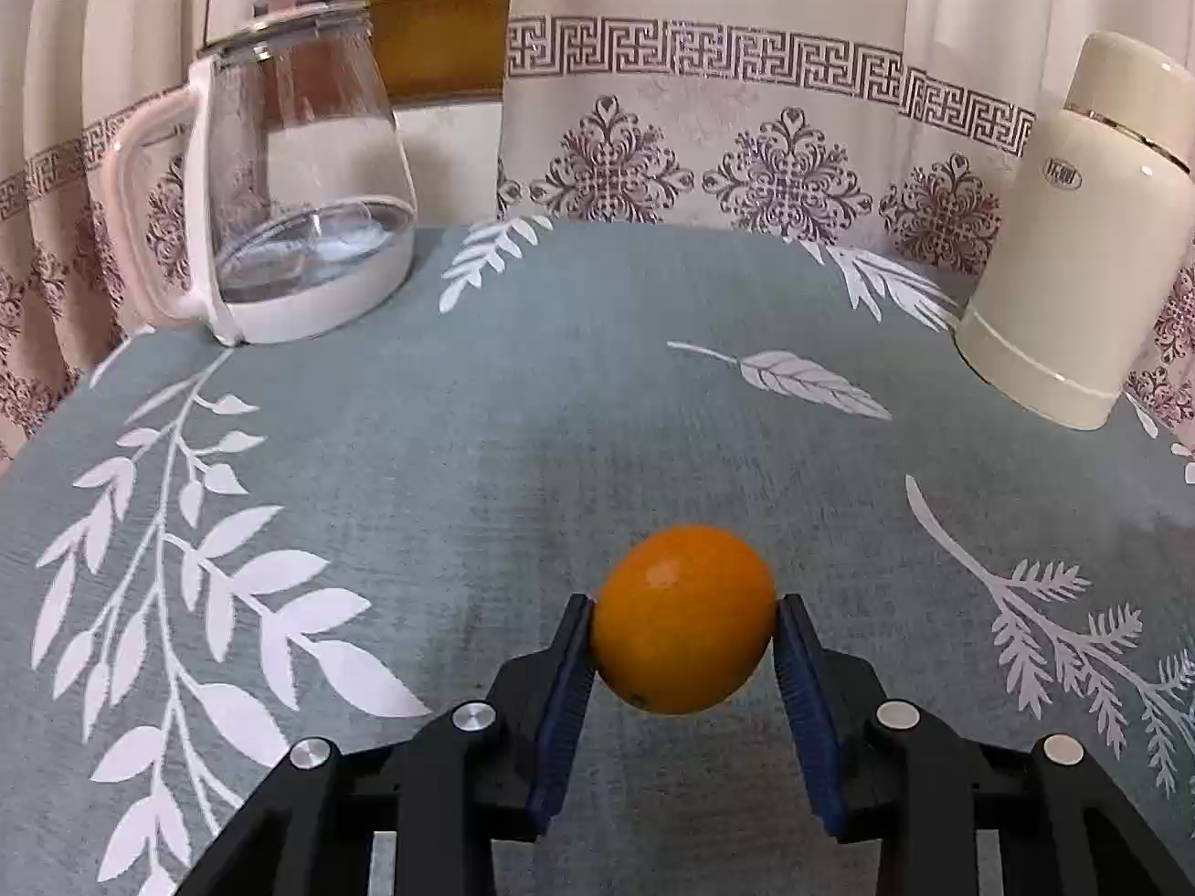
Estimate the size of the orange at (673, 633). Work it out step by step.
True size ≈ 4.1 cm
Opposite edges: (628, 702), (738, 538)
Size in the image = sqrt((738 - 628)^2 + (702 - 538)^2) = 197 px
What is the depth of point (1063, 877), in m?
0.041
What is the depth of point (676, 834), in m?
0.118
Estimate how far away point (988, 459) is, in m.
0.242
